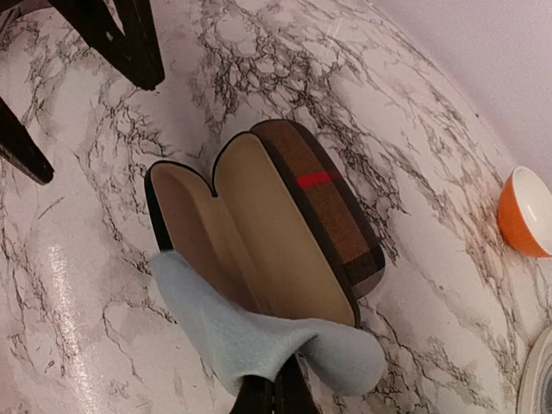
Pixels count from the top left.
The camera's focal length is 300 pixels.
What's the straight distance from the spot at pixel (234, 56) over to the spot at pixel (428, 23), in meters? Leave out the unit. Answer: 0.419
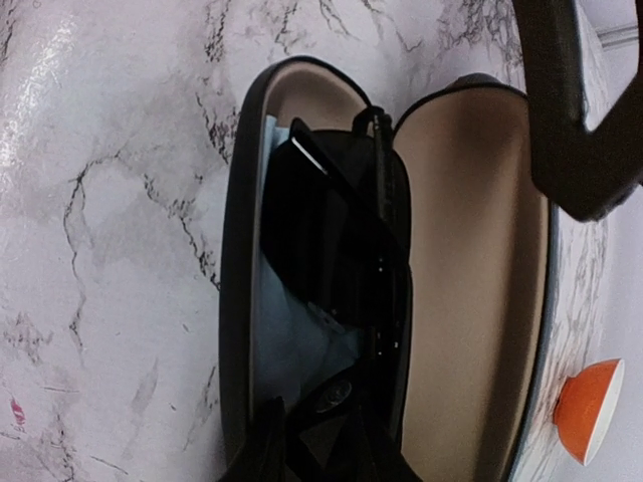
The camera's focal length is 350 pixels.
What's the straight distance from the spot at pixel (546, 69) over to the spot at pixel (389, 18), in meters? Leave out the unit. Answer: 0.122
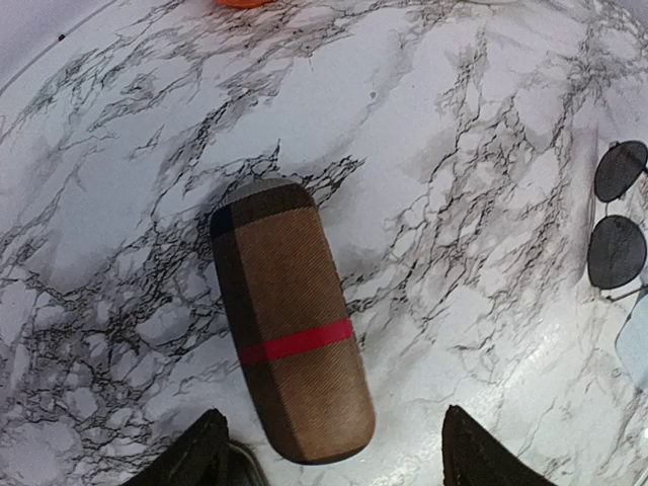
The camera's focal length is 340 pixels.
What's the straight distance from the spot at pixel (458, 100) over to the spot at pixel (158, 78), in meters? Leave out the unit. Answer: 0.239
